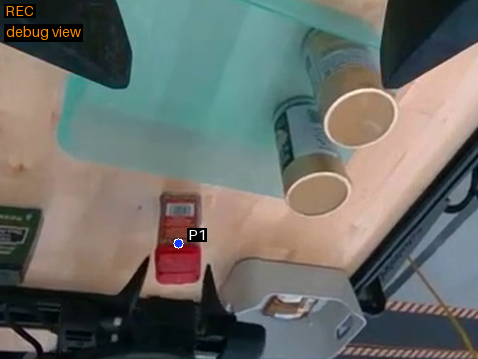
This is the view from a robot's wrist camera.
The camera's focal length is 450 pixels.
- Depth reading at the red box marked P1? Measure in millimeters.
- about 471 millimeters
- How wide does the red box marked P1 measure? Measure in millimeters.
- about 43 millimeters
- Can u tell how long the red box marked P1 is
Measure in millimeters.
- about 99 millimeters
